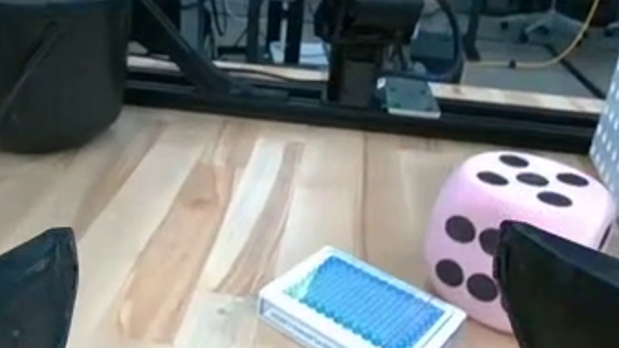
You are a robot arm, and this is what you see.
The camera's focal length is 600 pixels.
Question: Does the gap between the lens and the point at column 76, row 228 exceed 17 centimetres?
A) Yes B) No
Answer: A

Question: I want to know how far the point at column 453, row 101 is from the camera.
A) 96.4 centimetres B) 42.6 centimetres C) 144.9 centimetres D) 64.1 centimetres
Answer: D

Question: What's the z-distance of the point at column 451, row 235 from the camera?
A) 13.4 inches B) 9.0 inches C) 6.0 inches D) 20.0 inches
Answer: A

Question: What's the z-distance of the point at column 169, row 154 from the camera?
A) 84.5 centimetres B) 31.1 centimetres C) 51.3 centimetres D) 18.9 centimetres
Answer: C

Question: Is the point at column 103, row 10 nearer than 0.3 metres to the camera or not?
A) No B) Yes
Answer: A

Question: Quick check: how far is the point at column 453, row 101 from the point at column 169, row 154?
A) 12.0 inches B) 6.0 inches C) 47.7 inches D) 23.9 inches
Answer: A

